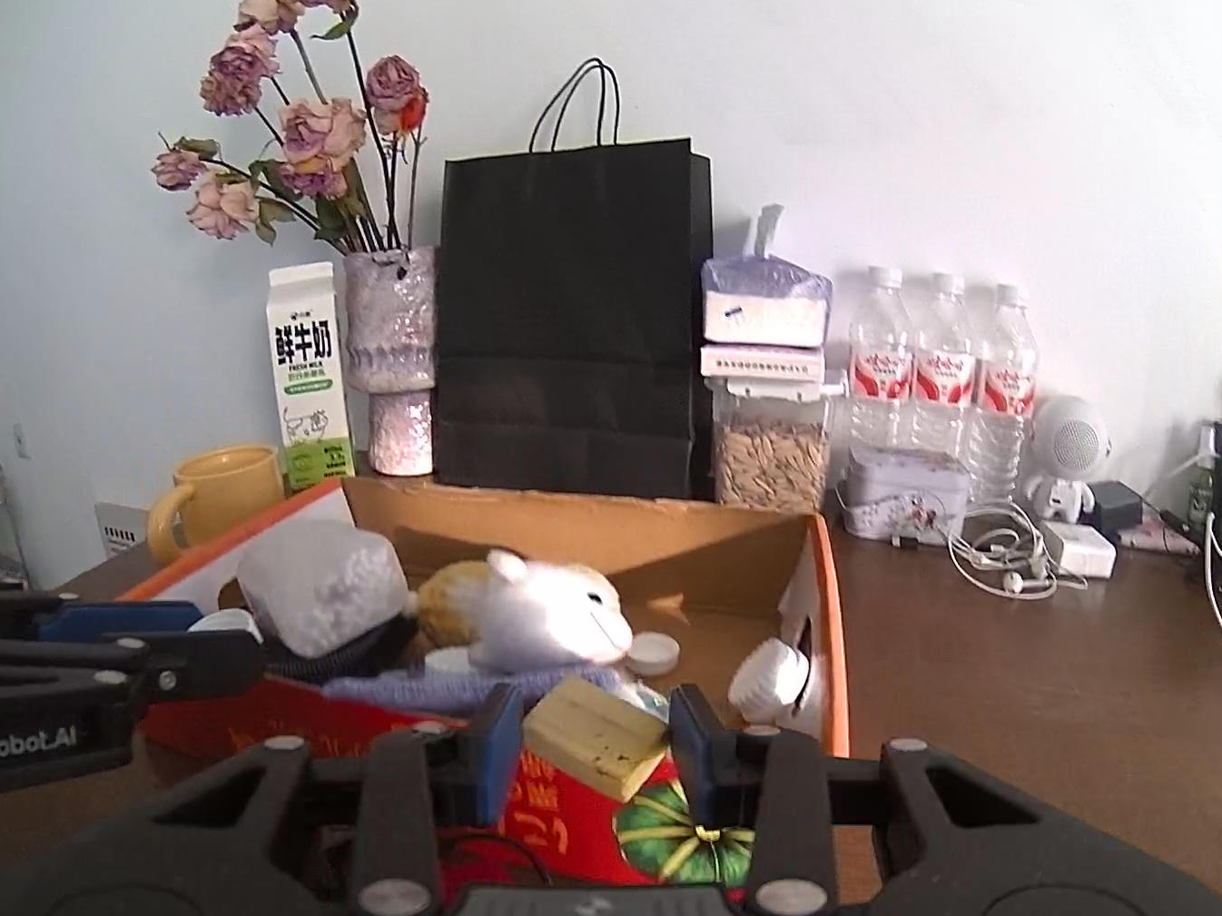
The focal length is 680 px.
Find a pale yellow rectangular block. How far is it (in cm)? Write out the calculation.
Pixel: (595, 734)
Endpoints: (572, 778), (616, 697)
Size in the image = sqrt((616 - 572)^2 + (778 - 697)^2) = 92 px
Actual size: about 1.9 cm
Depth = focal length * actual size / size in the image = 680 * 1.9 / 92 = 14.0 cm
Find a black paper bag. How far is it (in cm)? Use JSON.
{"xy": [572, 321], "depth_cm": 58.1}
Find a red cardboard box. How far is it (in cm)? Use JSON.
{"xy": [828, 612], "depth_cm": 27.0}
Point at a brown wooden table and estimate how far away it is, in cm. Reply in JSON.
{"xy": [1049, 703], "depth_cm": 31.1}
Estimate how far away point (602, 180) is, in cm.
53.1
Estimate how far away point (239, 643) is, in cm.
17.0
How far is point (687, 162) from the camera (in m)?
0.48
